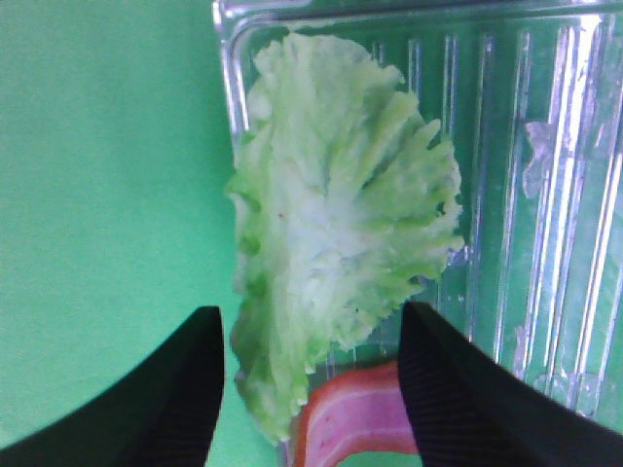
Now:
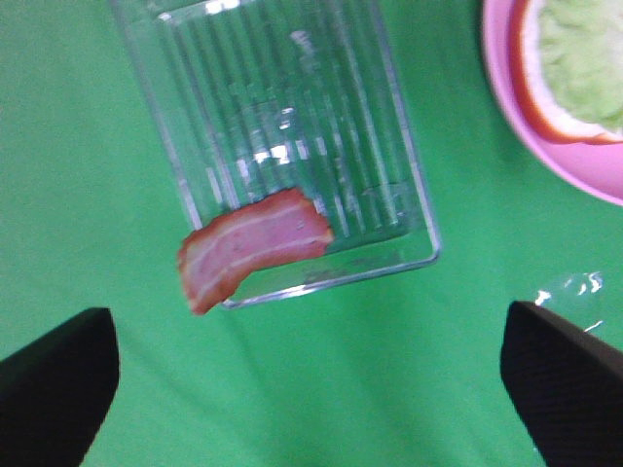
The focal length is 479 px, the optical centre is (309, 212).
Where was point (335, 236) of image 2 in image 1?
hidden
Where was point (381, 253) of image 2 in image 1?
hidden
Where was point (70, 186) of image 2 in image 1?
[62, 295]
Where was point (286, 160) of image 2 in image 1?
hidden
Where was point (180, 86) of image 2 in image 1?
hidden
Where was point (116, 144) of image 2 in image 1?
[150, 246]
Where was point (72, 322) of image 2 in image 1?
on the gripper
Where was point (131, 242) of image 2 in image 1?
hidden
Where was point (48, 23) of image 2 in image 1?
[40, 17]
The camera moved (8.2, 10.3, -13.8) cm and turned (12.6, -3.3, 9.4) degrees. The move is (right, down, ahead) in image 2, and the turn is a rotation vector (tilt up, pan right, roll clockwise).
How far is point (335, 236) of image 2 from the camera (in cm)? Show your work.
In image 1: hidden, so can't triangulate
Depth ≈ 31.6 cm
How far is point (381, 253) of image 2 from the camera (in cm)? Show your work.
In image 1: hidden, so can't triangulate
Depth ≈ 31.9 cm
